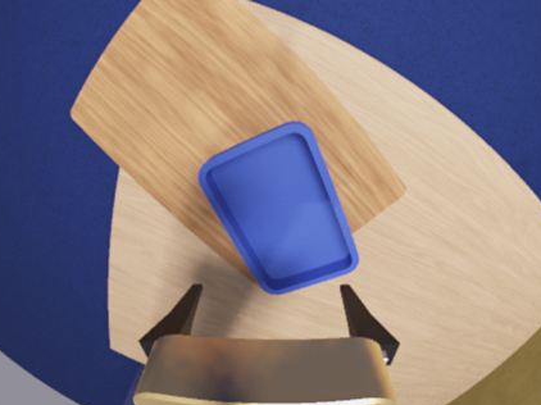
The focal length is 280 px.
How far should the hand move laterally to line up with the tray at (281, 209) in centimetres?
Right by 0.6 centimeters
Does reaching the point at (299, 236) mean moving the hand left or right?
Right
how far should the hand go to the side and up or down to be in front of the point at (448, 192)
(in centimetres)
Right by 19.1 centimeters, up by 2.0 centimeters
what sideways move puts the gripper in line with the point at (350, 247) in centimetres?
Right by 7.8 centimeters
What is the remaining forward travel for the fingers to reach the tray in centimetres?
12.8 centimeters
